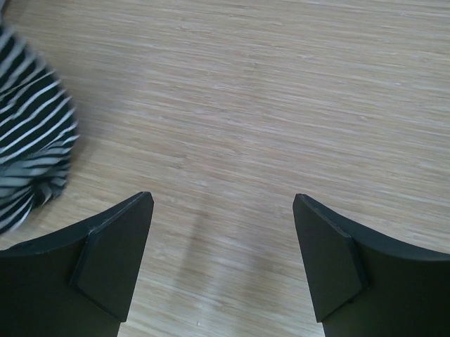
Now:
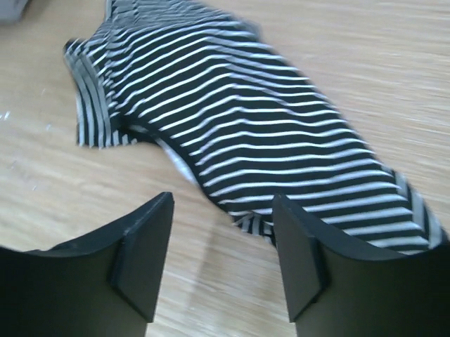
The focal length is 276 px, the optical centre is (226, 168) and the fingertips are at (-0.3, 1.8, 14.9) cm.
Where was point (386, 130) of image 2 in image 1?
[386, 133]
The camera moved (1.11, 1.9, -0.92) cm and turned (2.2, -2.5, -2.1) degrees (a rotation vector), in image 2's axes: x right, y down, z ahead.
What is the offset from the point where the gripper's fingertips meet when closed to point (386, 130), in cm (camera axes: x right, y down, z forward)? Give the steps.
In image 1: (386, 133)
Lens distortion: small
Corrected for the turn = (386, 133) rotated by (-2.2, 2.5, 2.1) degrees = (403, 149)
Shift in y = 149 - 130 = 19 px
Pixels from centre = 149 - 168 = -19 px
Depth = (focal length * move down - pixels from centre * move ahead) / shift = (276 * 1.9 - (-19) * (-0.92)) / 19 = (524.4 - 17.48) / 19 = 506.92 / 19 = 26.7 cm
Right of the camera ~ 15.7 cm
Down from the camera ~ -3.6 cm
From the fingertips = (right, down, depth) - fingertips = (15.7, -3.6, 26.7) - (-0.3, 1.8, 14.9) = (16.0, -5.4, 11.8) cm
Would closing now pinch that exact spot? no
